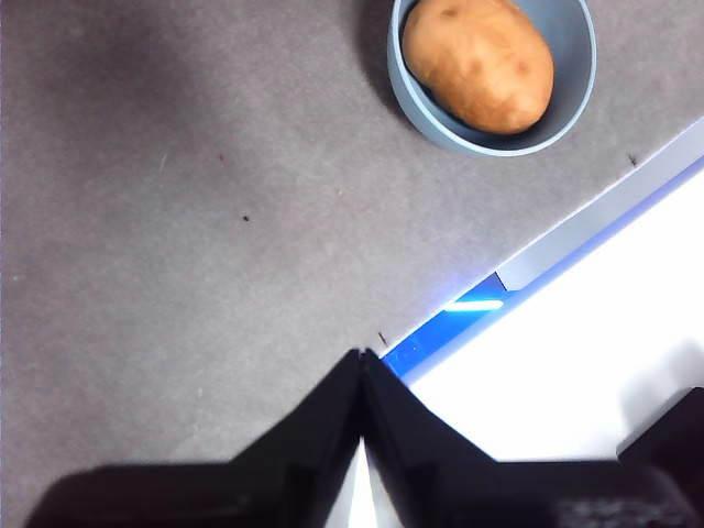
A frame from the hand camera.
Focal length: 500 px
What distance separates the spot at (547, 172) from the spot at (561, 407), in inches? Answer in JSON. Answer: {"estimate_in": 6.3}
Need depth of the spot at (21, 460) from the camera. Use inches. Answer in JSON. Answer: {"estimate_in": 10.1}
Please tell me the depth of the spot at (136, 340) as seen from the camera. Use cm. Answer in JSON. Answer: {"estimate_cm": 27.0}
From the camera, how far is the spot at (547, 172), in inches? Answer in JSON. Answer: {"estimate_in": 13.2}
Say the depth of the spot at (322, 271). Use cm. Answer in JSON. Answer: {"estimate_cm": 29.7}
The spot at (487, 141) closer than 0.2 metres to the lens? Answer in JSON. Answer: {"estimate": false}
